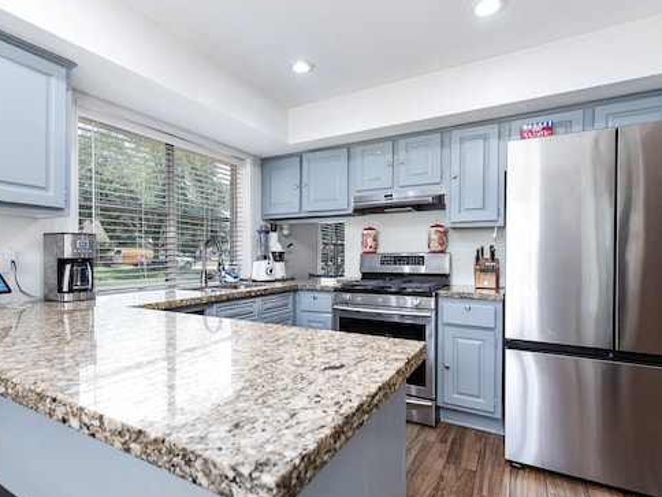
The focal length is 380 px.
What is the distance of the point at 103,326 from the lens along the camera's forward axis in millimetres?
1151

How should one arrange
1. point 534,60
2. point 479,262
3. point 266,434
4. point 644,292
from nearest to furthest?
point 266,434 → point 644,292 → point 534,60 → point 479,262

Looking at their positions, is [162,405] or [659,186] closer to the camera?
[162,405]

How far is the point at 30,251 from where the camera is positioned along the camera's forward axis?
1921 millimetres

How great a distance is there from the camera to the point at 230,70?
2619mm

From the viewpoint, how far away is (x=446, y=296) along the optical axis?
2674 millimetres

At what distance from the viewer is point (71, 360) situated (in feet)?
2.43

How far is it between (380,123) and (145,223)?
6.29ft

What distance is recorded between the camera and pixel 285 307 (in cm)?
310

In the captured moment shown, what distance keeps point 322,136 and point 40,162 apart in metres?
2.06

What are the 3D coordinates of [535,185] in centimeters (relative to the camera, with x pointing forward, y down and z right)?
(214, -33, 107)

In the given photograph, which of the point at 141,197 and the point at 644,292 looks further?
the point at 141,197

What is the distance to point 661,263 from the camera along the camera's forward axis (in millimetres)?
1875

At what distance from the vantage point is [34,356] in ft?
2.53

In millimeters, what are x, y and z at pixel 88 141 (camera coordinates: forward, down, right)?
(2295, -674, -1543)

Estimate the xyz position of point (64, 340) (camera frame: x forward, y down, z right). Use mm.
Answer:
(941, 243, -707)

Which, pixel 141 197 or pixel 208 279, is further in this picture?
pixel 208 279

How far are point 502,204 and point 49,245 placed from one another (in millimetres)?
2864

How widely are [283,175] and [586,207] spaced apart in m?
2.43

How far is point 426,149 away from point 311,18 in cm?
136

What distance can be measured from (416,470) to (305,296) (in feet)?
4.98

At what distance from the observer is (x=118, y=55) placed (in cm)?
187

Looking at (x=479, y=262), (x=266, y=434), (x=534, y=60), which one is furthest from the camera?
(x=479, y=262)
